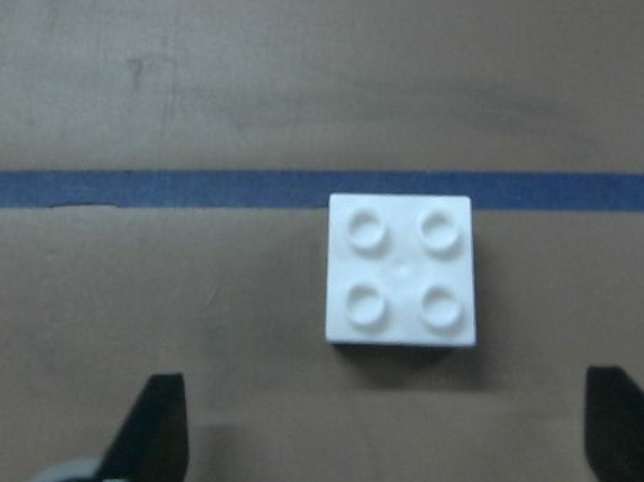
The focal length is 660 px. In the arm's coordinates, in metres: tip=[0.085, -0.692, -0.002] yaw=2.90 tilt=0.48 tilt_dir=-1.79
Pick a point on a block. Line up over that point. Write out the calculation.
Block: at (401, 287)
Spot straight below the gripper: (381, 387)
Error right in the image ~ 0.004 m
Error up in the image ~ 0.020 m
Image right, in the arm's axes = (cos(yaw), sin(yaw)) = (cos(2.90), sin(2.90)) = (-0.971, 0.239)
Image up, in the arm's axes = (-sin(yaw), cos(yaw)) = (-0.239, -0.971)
Move = error right * image right + error up * image up = 0.004 * (-0.971, 0.239) + 0.020 * (-0.239, -0.971) = (-0.009, -0.018) m
Target = tip + move = (0.085, -0.692) + (-0.009, -0.018) = (0.076, -0.710) m
Length of the move = sqrt((-0.009)**2 + (-0.018)**2) = 0.02012 m
Lined up before the move (within 0.02 m)? 0.02012 >= 0.02, so no
